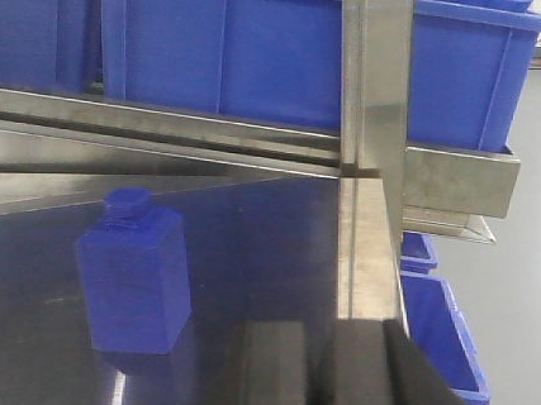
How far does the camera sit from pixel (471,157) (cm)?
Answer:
Roughly 65.0 centimetres from the viewpoint.
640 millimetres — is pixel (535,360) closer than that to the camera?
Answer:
Nope.
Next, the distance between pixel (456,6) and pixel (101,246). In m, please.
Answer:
The distance is about 0.425 metres.
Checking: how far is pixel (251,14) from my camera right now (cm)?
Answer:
Depth: 62.9 centimetres.
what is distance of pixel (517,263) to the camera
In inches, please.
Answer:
Depth: 76.8 inches.
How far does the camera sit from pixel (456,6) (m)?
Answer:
0.587 metres or so.
